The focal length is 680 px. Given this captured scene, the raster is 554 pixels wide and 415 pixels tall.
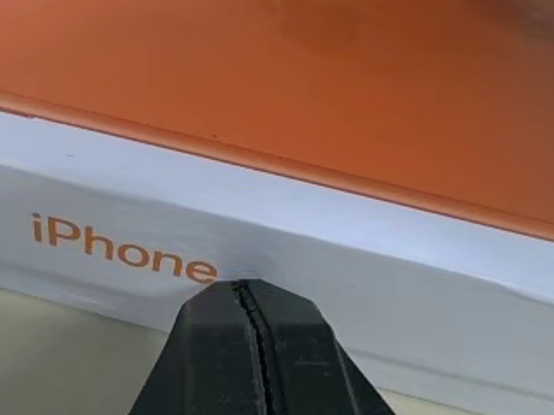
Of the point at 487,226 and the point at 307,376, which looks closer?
the point at 307,376

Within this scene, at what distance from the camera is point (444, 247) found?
9.4cm

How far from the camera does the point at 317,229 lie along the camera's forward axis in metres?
0.090

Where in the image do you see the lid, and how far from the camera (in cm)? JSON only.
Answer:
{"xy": [313, 19], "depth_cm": 12.1}

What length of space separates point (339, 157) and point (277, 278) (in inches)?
0.76

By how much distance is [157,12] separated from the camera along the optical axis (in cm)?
11.3

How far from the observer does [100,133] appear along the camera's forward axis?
0.093 m

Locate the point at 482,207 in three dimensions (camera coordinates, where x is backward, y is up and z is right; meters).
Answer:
(-0.100, 0.000, 0.028)

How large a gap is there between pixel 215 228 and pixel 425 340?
3.7 cm

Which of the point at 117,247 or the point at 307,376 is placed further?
the point at 117,247

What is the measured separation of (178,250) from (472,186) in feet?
0.141

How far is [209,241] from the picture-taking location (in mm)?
93

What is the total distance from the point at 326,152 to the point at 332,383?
0.132 feet

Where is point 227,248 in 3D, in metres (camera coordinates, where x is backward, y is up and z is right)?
(-0.094, -0.006, -0.007)

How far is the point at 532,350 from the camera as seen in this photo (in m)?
0.103

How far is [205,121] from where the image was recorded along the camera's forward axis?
0.323 feet

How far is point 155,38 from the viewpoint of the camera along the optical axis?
0.108 meters

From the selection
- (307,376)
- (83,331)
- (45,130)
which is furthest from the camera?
(83,331)
